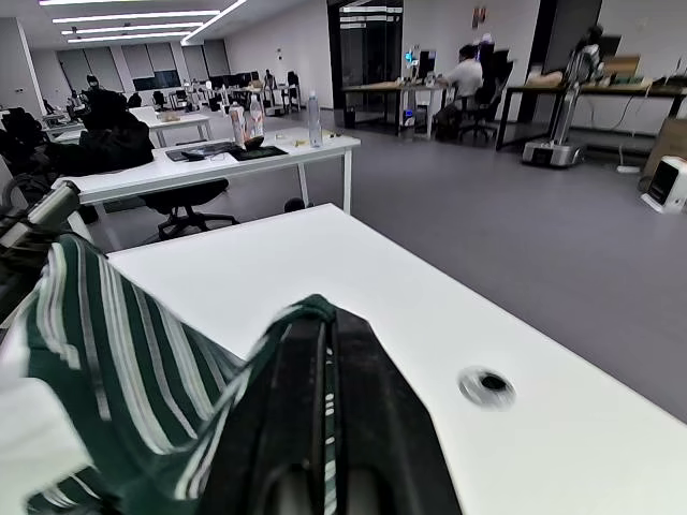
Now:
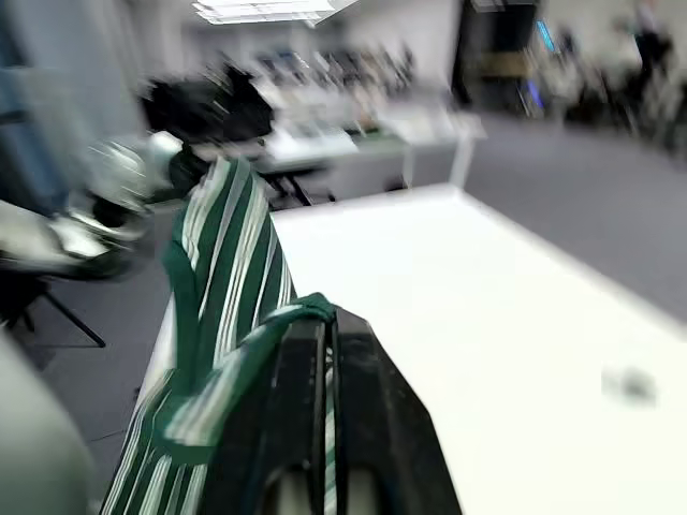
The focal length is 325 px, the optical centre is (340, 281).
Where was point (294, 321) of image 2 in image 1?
on the gripper
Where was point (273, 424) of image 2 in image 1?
on the gripper
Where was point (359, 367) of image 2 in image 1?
on the gripper
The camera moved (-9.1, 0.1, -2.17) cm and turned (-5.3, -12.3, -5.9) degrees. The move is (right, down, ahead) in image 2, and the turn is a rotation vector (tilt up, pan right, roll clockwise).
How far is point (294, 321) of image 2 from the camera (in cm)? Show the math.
Same point in image 1: it moves with the camera, so can't triangulate
Estimated depth ≈ 8.7 cm
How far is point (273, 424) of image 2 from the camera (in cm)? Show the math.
Same point in image 1: it moves with the camera, so can't triangulate
Estimated depth ≈ 6.1 cm
